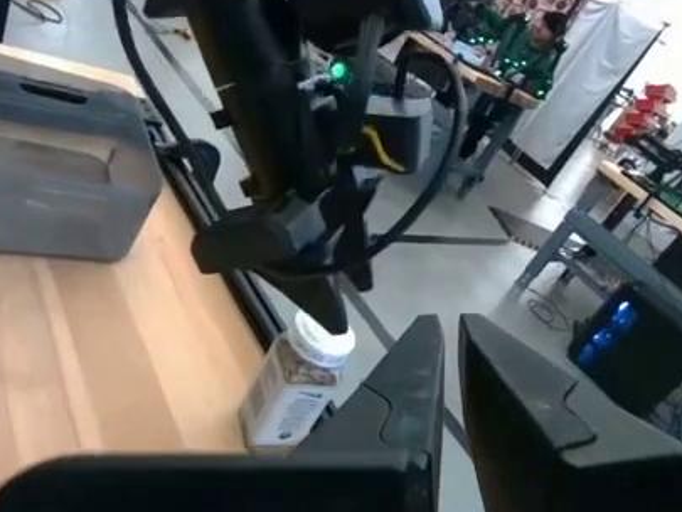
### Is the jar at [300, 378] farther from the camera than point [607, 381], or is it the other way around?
I'd go with point [607, 381].

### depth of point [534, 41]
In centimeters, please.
Estimated at 346.6 cm.

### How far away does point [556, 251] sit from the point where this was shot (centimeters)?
It's roughly 314.3 cm from the lens.

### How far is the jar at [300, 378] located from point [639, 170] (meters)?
Straight line: 3.074 m.

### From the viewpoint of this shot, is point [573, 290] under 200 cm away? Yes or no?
No.

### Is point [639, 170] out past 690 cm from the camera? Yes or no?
No.

